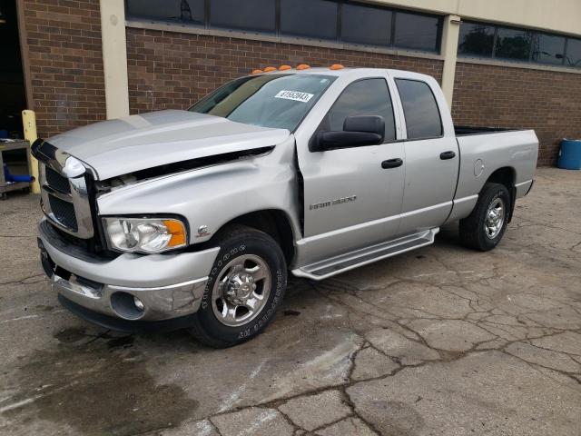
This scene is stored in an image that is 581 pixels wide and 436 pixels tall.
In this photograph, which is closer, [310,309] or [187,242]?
[187,242]

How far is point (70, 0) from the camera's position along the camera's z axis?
301 inches

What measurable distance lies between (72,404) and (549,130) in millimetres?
15523

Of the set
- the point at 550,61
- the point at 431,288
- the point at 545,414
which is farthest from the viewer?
the point at 550,61

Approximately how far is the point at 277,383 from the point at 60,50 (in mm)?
6816

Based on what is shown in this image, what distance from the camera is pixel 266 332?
3.74 metres

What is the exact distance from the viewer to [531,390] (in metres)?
3.10

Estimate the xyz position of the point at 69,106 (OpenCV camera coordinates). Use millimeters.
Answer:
(-3512, -1767, 7984)

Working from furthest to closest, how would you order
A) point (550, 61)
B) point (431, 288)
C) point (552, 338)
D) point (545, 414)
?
point (550, 61), point (431, 288), point (552, 338), point (545, 414)

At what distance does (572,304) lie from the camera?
452 centimetres

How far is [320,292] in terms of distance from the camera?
15.0 feet

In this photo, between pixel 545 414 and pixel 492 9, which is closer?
pixel 545 414

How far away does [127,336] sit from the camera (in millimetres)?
3627

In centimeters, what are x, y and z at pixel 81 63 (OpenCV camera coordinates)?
(-329, -244, 791)

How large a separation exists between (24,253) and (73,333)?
2.14 meters

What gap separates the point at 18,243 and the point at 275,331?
3.52 meters

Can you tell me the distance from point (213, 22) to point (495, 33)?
26.5ft

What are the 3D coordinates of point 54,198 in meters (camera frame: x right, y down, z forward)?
(-1.64, -0.14, 3.49)

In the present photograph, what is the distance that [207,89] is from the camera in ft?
29.8

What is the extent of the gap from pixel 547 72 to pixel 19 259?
571 inches

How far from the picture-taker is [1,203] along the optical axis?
7250 mm

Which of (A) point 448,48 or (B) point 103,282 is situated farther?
(A) point 448,48

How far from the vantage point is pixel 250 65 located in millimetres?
9414
